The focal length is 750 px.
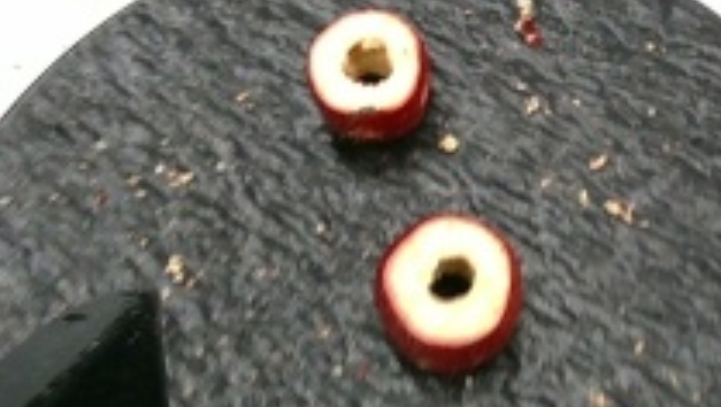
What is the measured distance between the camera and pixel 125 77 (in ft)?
0.648

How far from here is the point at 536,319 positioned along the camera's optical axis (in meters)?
0.160

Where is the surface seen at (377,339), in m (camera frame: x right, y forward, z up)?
(0.004, 0.166, -0.030)

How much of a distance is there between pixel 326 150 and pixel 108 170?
53mm

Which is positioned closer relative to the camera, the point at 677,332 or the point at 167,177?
the point at 677,332

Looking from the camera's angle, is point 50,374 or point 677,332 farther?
point 677,332

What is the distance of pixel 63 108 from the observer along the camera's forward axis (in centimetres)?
19.5

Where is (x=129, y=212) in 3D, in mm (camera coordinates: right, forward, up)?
(-55, 187, -2)

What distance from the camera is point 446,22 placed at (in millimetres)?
192

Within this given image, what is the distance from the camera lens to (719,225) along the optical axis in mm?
156

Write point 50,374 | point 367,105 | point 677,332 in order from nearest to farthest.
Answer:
1. point 50,374
2. point 677,332
3. point 367,105

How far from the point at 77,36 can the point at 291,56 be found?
76mm

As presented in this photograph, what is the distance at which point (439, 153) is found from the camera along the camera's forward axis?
0.598ft

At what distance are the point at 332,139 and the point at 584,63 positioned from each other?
0.064 meters

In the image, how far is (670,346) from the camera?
0.150 meters

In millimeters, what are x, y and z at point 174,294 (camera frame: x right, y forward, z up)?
(-43, 178, -22)

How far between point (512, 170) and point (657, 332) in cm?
5.0

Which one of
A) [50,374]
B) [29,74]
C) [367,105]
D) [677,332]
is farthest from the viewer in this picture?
[29,74]

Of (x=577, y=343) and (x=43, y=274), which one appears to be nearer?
(x=577, y=343)

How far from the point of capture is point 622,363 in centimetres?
15.1

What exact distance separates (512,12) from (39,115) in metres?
0.120

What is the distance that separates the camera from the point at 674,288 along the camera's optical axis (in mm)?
154

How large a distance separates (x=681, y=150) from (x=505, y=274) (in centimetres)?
5.4
